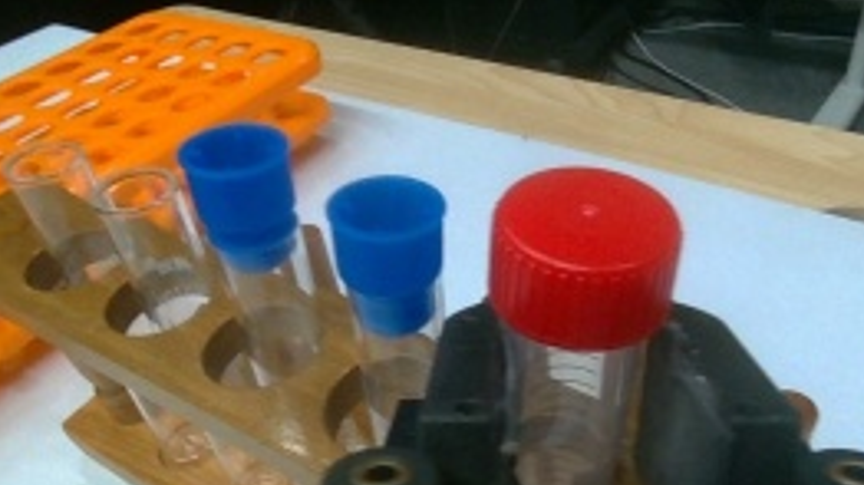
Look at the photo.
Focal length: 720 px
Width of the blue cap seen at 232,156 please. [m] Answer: About 0.014 meters
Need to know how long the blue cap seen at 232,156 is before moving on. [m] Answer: About 0.022 meters
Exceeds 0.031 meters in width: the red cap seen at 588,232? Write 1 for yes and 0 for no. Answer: 0
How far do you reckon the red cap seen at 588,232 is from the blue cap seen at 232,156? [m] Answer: About 0.066 meters
